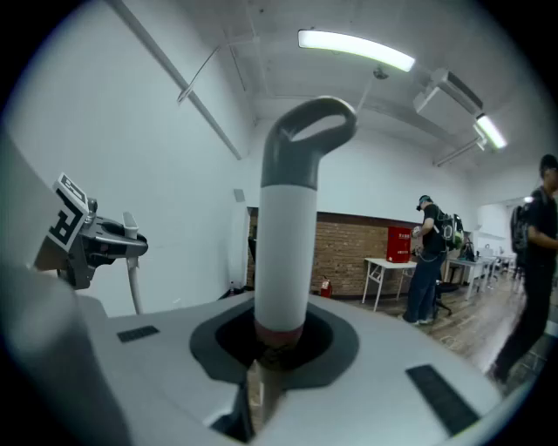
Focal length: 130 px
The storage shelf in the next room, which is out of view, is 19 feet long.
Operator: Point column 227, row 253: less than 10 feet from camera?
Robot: Yes.
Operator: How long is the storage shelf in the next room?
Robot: The storage shelf is 19 feet long.
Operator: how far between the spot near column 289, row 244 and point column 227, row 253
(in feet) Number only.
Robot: 6.2
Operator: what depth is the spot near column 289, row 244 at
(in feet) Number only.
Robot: 0.2
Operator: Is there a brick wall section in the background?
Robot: Yes, there is.
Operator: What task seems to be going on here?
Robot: A gripper seems to be holding or reaching for an upright grey and white handle with a loop at its top.
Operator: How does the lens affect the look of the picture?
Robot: It is a wide fisheye view with curved lines and dark corners.
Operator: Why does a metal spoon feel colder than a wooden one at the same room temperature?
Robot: Metal conducts heat away from your hand faster than wood does.
